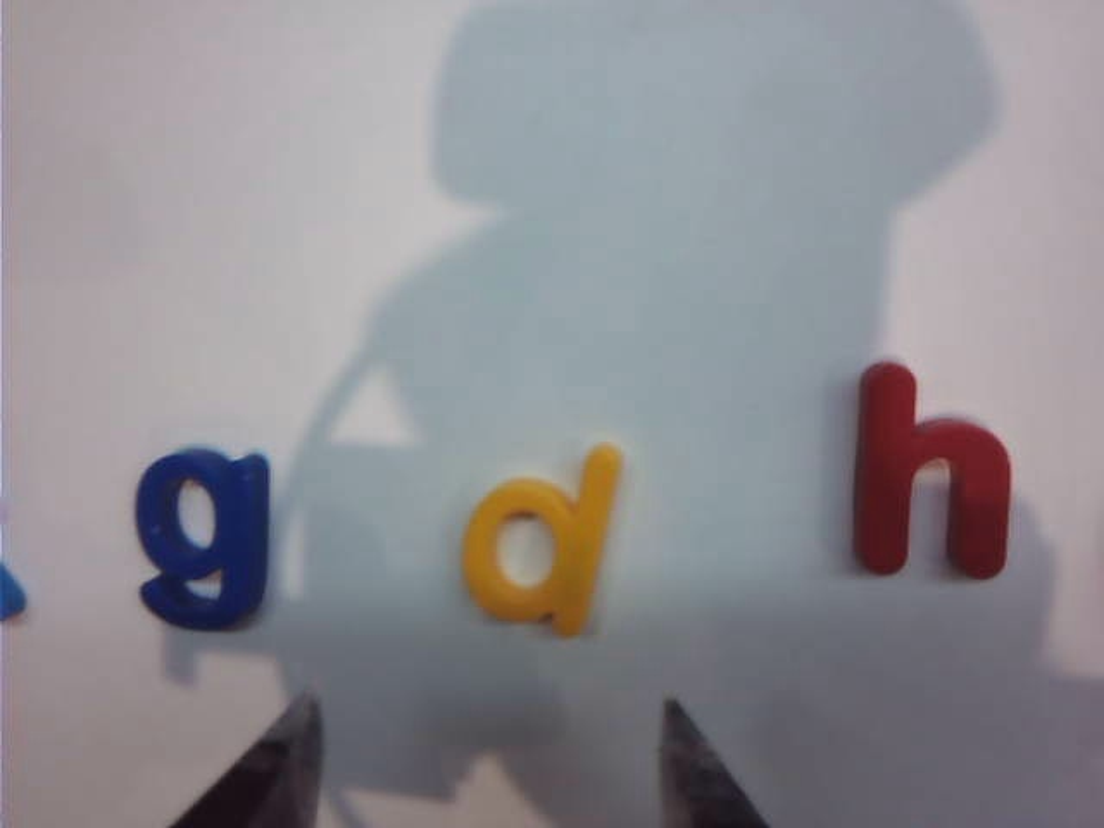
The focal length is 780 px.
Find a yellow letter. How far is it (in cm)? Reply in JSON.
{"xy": [561, 595], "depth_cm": 13.0}
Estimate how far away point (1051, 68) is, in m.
0.112
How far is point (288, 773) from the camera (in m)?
0.083
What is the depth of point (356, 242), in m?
0.133
